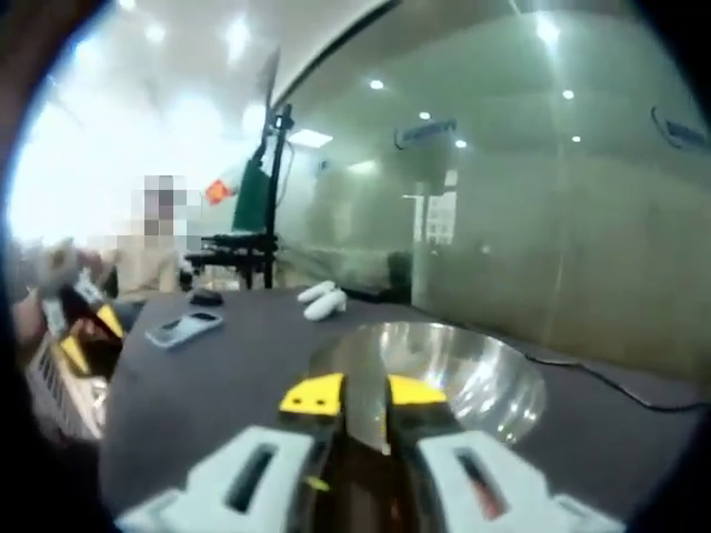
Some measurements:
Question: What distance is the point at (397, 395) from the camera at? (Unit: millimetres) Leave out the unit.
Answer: 85

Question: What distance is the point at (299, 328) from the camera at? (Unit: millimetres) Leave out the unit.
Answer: 446

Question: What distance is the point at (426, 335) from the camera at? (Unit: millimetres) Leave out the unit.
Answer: 250

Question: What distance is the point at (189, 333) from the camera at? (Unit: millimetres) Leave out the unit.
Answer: 312

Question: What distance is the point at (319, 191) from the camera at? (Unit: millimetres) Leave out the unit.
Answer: 1128

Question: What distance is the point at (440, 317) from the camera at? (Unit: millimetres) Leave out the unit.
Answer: 593

